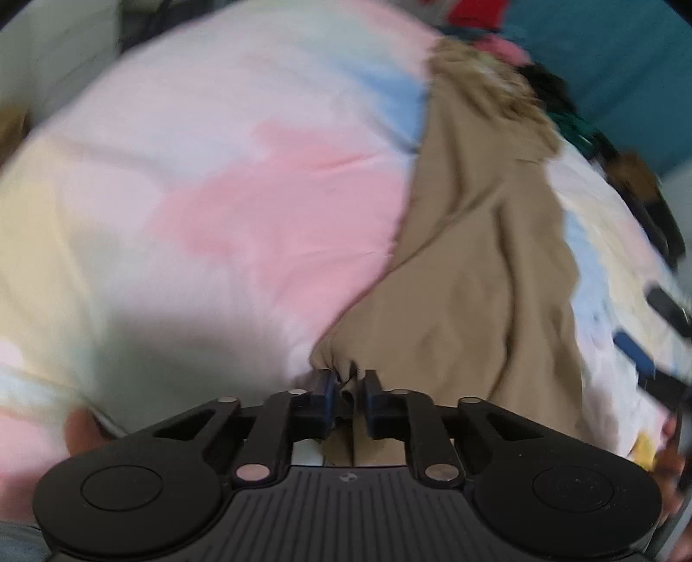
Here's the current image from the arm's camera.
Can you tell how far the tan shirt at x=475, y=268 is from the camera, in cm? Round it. approx. 22 cm
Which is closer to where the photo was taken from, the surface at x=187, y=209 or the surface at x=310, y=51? the surface at x=187, y=209
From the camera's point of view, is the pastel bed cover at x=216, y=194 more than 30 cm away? no
